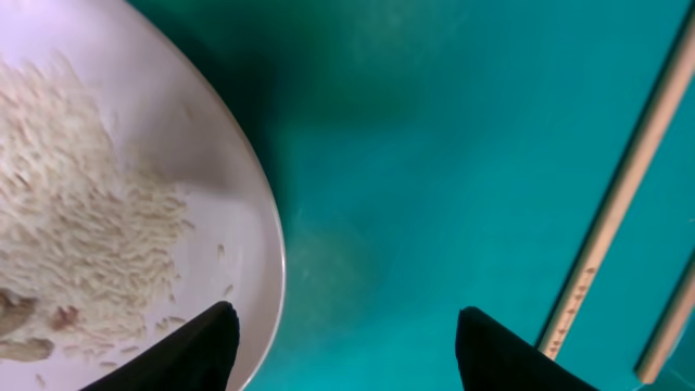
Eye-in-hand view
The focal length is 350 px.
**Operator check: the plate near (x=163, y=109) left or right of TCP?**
Left

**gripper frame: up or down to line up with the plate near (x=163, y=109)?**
Up

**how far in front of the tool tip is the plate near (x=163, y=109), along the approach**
About 3.6 centimetres

